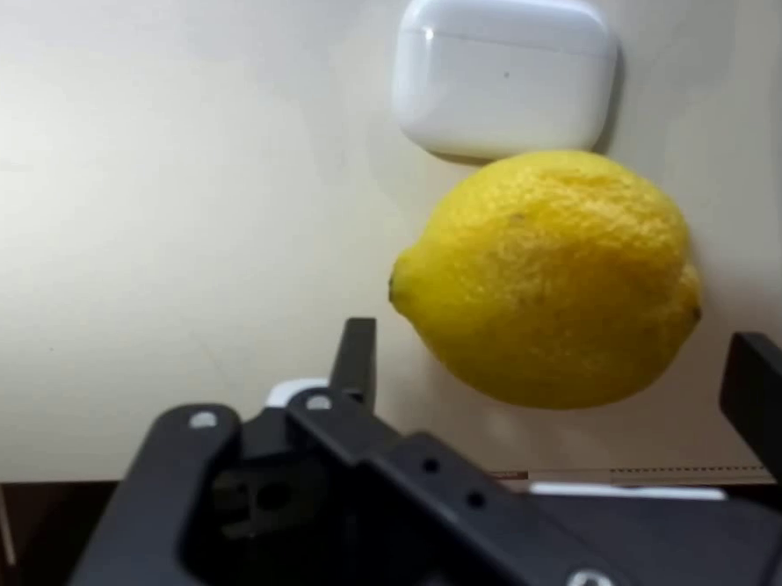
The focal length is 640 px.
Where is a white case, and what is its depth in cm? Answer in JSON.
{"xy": [503, 81], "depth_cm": 17.4}
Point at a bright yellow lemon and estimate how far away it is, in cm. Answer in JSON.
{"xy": [550, 282], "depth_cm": 14.4}
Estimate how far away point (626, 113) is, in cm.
19.1
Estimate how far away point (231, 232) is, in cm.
19.9
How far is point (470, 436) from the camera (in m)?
0.213
